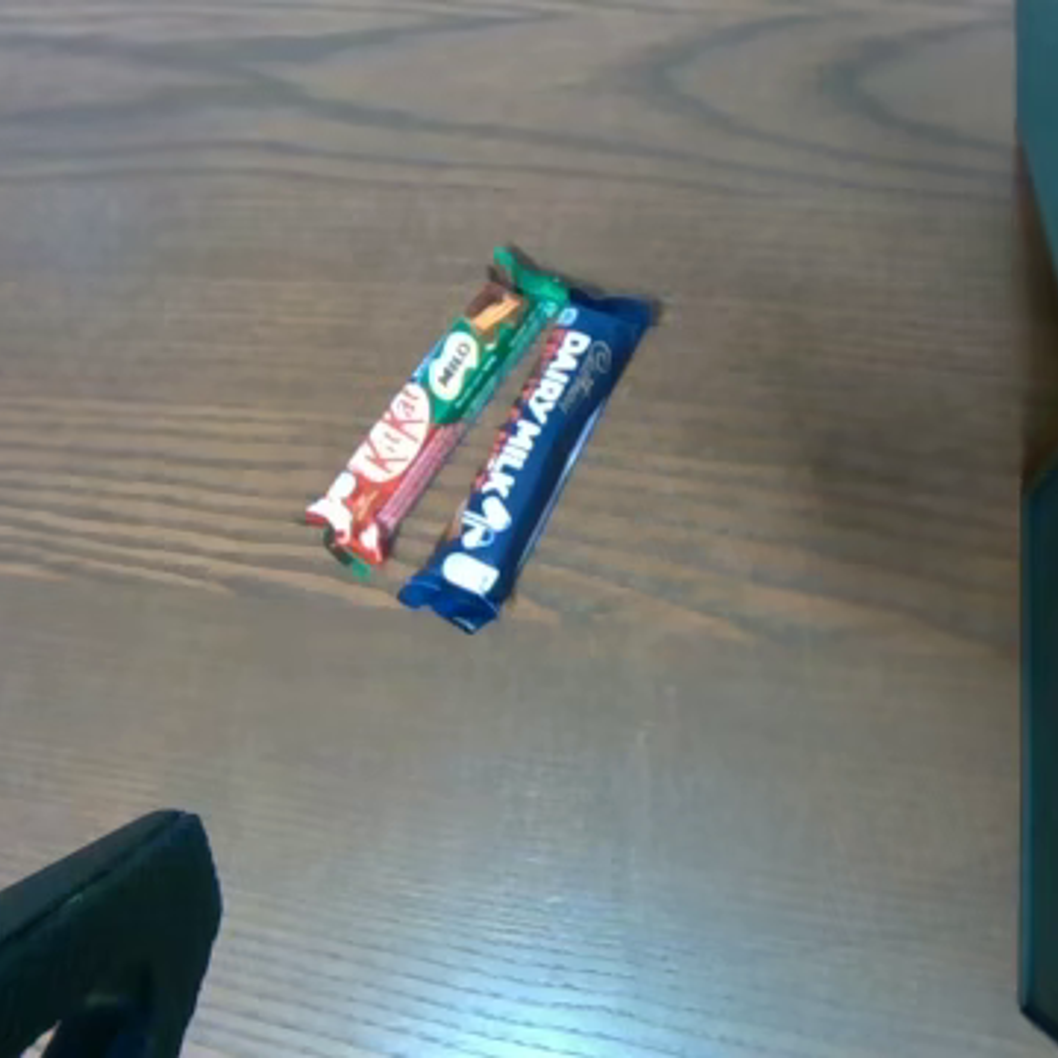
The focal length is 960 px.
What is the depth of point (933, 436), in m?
0.37
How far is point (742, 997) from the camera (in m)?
0.32
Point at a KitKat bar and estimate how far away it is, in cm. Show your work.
Location: (442, 398)
Edges: (333, 551), (539, 271)
Apparent span = sqrt((539 - 333)^2 + (551 - 271)^2) = 348 px
True span ≈ 14.0 cm
Depth = focal length * true span / apparent span = 960 * 14.0 / 348 = 38.6 cm
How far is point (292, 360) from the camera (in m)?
0.41
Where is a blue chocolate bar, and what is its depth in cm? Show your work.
Location: (462, 583)
Edges: (443, 615), (617, 298)
Apparent span = sqrt((617 - 443)^2 + (615 - 298)^2) = 362 px
True span ≈ 14.3 cm
Depth = focal length * true span / apparent span = 960 * 14.3 / 362 = 37.9 cm
